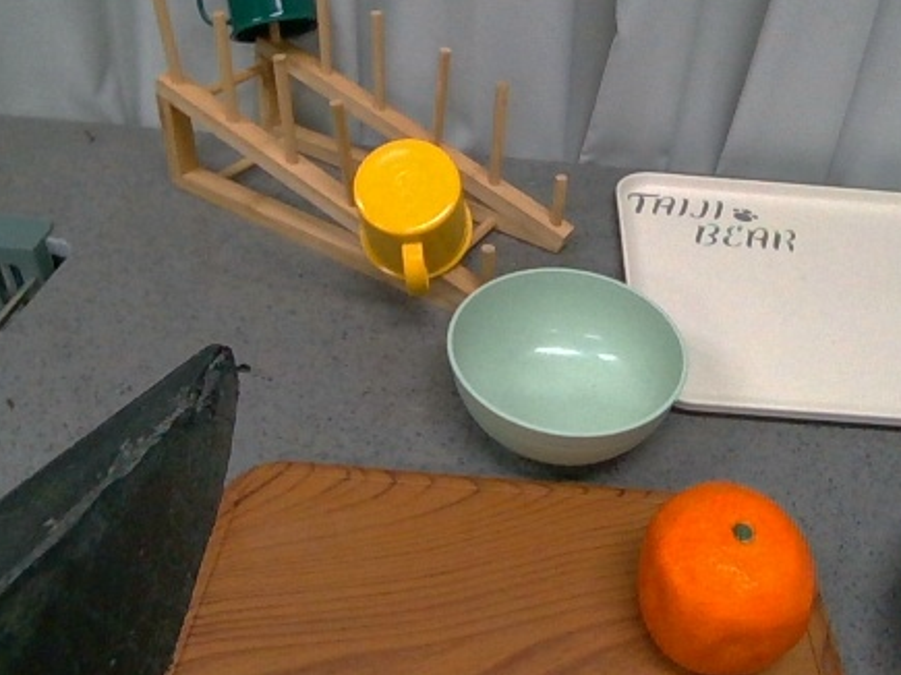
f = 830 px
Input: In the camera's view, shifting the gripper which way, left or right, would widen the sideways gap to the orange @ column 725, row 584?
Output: left
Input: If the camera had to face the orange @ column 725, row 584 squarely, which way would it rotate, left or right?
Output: right
